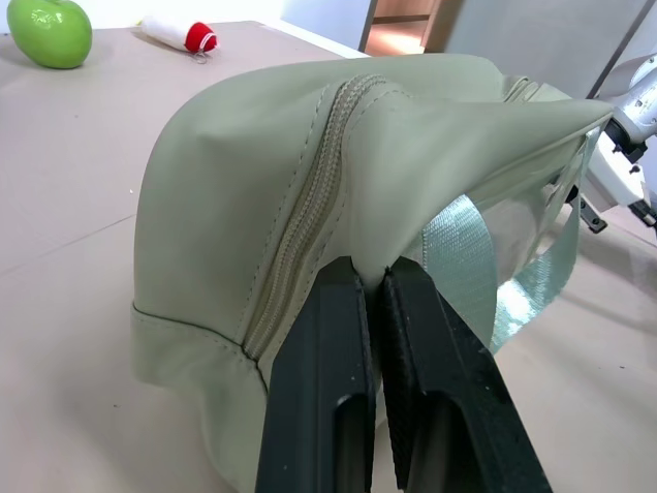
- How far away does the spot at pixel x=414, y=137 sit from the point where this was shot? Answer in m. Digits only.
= 0.095
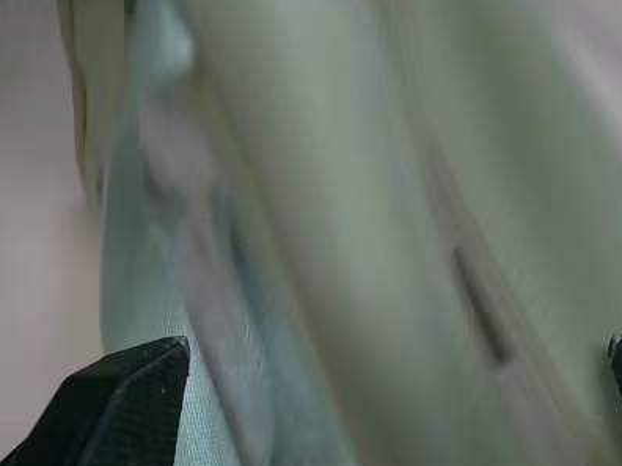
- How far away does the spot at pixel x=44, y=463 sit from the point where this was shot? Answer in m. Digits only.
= 0.064
